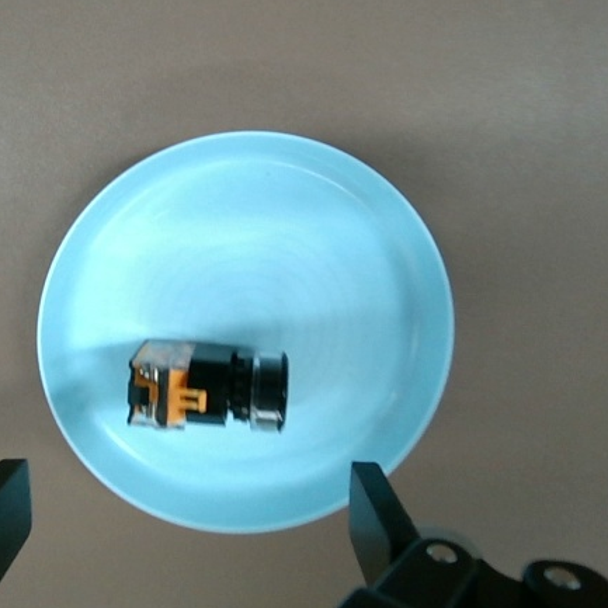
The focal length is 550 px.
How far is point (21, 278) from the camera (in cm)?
25.0
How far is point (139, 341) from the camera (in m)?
0.26
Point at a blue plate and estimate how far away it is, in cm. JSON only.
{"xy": [247, 236], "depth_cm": 24.8}
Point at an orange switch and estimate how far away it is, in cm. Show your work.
Pixel: (207, 388)
Opposite edges: (129, 383), (287, 389)
Size in the image = √((287 - 129)² + (389 - 383)²) = 158 px
Physical size ≈ 6.6 cm
Depth = focal length · physical size / size in the image = 550 · 6.6 / 158 = 23.0 cm
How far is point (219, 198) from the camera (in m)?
0.24
